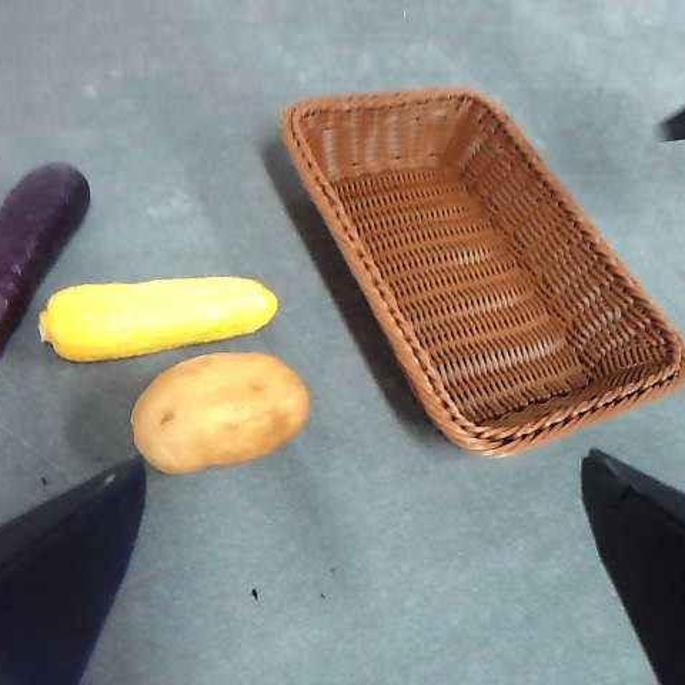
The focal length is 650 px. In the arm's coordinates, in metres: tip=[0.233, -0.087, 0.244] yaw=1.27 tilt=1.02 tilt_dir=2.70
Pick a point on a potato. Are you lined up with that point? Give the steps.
Potato: pixel (220, 411)
Spot straight below the gripper: (255, 683)
Gap right in the image ≈ -0.036 m
Gap up in the image ≈ 0.111 m
Image right, in the arm's axes = (cos(yaw), sin(yaw)) = (cos(1.27), sin(1.27)) = (0.296, 0.955)
Image up, in the arm's axes = (-sin(yaw), cos(yaw)) = (-0.955, 0.296)
Move = gap right × image right + gap up × image up = -0.036 × (0.296, 0.955) + 0.111 × (-0.955, 0.296) = (-0.117, -0.002) m
New position = tip + move = (0.233, -0.087) + (-0.117, -0.002) = (0.116, -0.089) m
Distance to move = √((-0.117)² + (-0.002)²) = 0.117 m
Lined up (within 0.02 m)? 0.117 ≥ 0.02, so no
